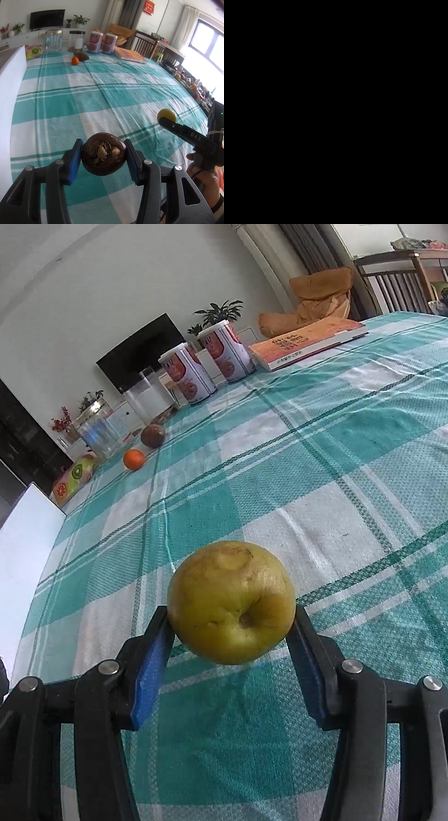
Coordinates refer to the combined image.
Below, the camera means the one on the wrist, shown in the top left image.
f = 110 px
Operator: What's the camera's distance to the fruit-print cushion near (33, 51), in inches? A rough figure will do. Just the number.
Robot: 13
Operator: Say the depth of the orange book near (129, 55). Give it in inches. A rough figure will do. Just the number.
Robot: 23
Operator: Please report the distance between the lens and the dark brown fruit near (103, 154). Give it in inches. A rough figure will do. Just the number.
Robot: 4
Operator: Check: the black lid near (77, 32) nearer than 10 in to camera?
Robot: no
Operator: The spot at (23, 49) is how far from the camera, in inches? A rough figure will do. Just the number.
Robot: 8
